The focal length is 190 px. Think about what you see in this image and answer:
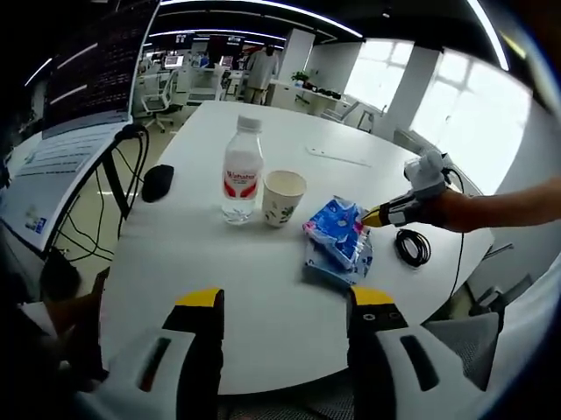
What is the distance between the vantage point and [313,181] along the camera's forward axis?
47.1cm

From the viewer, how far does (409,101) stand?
89.15 inches

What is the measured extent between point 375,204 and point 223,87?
3042 mm

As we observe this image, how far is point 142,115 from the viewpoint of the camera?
213.9 centimetres

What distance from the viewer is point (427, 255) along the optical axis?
0.35 m

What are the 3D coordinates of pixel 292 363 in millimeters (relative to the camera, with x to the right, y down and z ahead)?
(8, 190, 170)

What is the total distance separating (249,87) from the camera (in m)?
2.30

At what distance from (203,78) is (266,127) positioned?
2.08 m

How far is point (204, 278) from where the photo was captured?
225 millimetres

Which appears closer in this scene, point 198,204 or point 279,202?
point 279,202

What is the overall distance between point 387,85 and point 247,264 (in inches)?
164.68

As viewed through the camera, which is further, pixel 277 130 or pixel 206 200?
pixel 277 130

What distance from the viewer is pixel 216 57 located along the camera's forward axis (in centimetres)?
179.3

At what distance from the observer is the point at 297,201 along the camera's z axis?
0.29m

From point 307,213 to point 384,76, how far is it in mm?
4193

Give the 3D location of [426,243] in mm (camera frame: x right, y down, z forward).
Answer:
(403, 99, 414)

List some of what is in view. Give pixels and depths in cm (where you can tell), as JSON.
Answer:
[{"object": "black mouse", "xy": [157, 182], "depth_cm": 29.0}, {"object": "thin white strip", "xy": [337, 157], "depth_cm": 64.7}, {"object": "cup", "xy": [282, 198], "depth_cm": 26.9}, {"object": "coiled black cable", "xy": [413, 248]}]

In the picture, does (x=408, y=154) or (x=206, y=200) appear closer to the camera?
(x=206, y=200)
